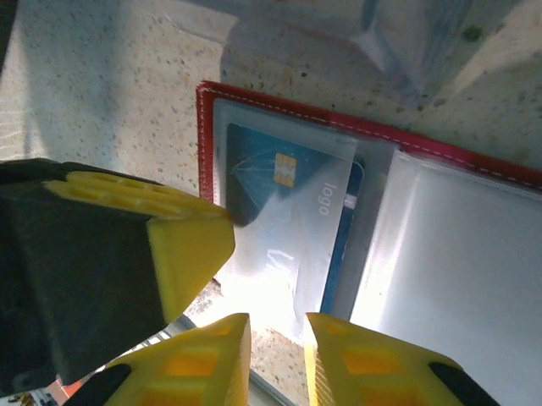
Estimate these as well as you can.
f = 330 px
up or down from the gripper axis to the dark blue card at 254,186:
up
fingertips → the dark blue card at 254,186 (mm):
53
